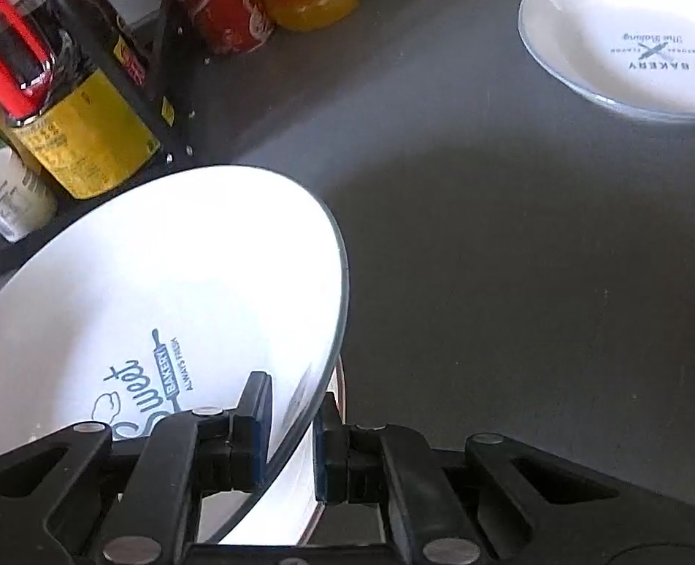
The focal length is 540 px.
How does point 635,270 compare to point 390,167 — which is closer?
point 635,270

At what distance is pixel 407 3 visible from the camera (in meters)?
0.38

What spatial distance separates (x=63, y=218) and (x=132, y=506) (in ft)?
1.08

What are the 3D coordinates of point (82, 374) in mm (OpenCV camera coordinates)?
(-105, 38, 194)

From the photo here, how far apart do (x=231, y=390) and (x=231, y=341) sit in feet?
0.06

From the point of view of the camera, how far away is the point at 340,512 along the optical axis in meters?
0.19

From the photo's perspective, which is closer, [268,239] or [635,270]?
[268,239]

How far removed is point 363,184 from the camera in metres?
0.29

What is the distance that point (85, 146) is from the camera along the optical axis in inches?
11.73

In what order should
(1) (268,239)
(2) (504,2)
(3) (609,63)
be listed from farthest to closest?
(2) (504,2) → (3) (609,63) → (1) (268,239)

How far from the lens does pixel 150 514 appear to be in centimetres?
6.2

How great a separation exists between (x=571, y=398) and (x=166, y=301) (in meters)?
0.16

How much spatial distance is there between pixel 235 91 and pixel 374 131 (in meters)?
0.14

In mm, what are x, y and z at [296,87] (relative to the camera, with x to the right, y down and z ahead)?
(-35, -138, 363)

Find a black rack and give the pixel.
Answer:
(131, 22)

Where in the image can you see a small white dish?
(650, 37)

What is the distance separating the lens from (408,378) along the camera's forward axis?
0.740 ft

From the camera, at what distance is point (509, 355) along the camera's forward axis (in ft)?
0.71

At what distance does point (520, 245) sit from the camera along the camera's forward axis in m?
0.24
